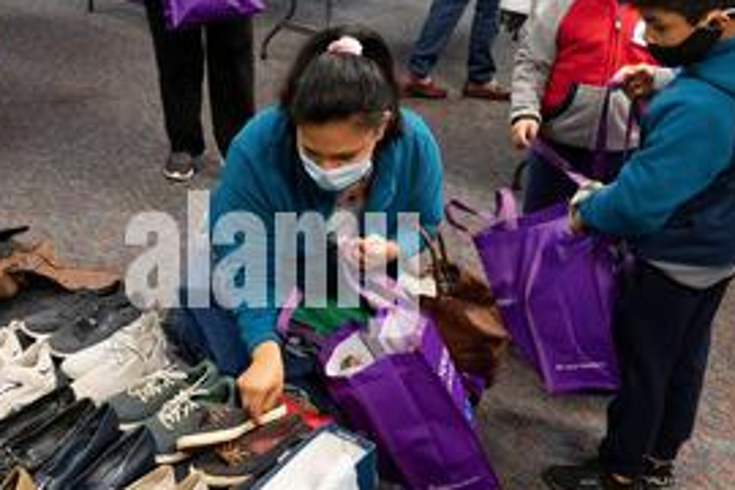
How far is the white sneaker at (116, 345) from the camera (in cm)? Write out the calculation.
Opposite edges: (64, 373), (160, 320)
Actual size across the view ≈ 22.4 cm
Apparent size = √((160 − 64)² + (373 − 320)²) = 110 px
Focal length ≈ 1010 px
Distance from the camera = focal length × actual size ÷ apparent size = 1010 × 22.4 ÷ 110 = 205.7 cm
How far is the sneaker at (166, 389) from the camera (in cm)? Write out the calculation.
Opposite edges: (115, 418), (208, 362)
Actual size across the view ≈ 20.6 cm
Apparent size = √((208 − 115)² + (418 − 362)²) = 109 px
Distance from the camera = focal length × actual size ÷ apparent size = 1010 × 20.6 ÷ 109 = 190.9 cm
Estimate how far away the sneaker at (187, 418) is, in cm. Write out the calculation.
Opposite edges: (231, 380), (157, 460)
Actual size across the view ≈ 19.7 cm
Apparent size = √((231 − 157)² + (460 − 380)²) = 109 px
Distance from the camera = focal length × actual size ÷ apparent size = 1010 × 19.7 ÷ 109 = 182.5 cm
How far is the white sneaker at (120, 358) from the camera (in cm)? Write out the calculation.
Opposite edges: (72, 389), (165, 335)
Actual size across the view ≈ 21.7 cm
Apparent size = √((165 − 72)² + (389 − 335)²) = 108 px
Distance from the camera = focal length × actual size ÷ apparent size = 1010 × 21.7 ÷ 108 = 202.9 cm
